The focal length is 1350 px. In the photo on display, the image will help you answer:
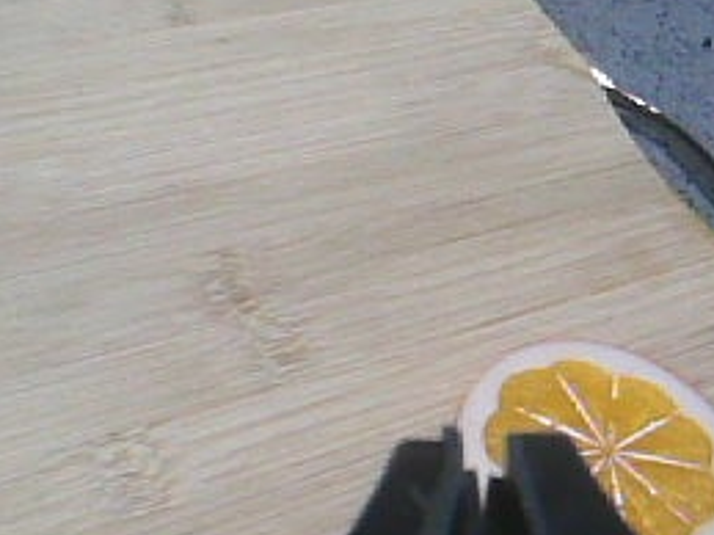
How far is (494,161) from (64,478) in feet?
0.420

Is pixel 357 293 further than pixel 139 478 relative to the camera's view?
Yes

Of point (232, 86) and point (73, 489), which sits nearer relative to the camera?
point (73, 489)

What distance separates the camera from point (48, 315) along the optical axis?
0.278 meters

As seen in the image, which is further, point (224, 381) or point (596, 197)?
point (596, 197)

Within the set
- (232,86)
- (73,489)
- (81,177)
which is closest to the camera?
(73,489)

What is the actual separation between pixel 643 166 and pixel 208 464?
134mm

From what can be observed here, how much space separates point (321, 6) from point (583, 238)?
100mm

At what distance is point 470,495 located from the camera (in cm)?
11.8

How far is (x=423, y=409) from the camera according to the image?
0.273 metres

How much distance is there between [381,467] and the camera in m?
0.263

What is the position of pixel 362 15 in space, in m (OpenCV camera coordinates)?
(0.001, -0.067, 0.357)

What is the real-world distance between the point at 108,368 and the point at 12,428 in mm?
22

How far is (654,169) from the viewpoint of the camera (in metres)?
0.327

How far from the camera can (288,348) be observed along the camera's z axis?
28.0cm

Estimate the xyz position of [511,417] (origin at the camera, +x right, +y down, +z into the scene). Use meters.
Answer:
(0.031, 0.030, 0.270)

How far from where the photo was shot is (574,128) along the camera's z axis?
0.334m

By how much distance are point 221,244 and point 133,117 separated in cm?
4.5

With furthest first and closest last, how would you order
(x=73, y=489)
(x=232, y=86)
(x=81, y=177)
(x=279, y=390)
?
(x=232, y=86) > (x=81, y=177) > (x=279, y=390) > (x=73, y=489)

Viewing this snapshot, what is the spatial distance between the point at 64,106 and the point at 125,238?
44mm

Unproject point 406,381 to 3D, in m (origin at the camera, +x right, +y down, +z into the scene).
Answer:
(0.010, 0.023, 0.277)

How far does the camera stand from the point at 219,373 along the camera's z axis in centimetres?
27.4

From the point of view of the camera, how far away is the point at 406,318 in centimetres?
28.8
